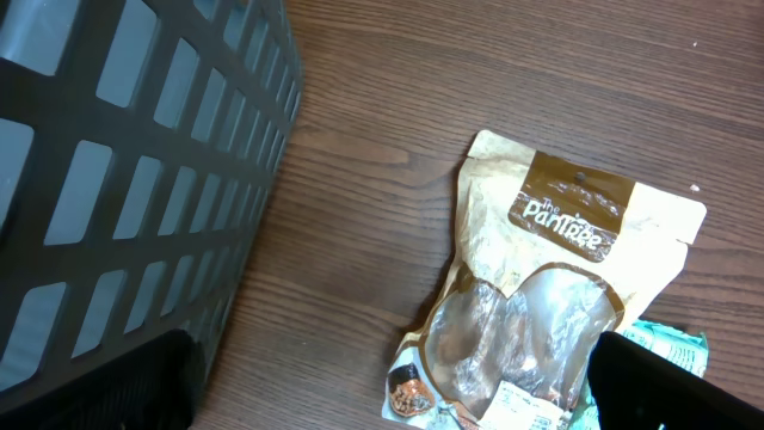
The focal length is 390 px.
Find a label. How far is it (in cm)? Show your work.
Pixel: (571, 201)
Endpoints: (524, 181), (620, 224)
Apparent span = √((620 − 524)² + (224 − 181)²) = 105 px
Physical span ≈ 6.9 cm
Distance from the camera = focal length × physical span / apparent span = 390 × 6.9 / 105 = 25.6 cm
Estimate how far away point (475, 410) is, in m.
0.265
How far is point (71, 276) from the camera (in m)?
0.106
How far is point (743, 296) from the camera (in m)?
0.289
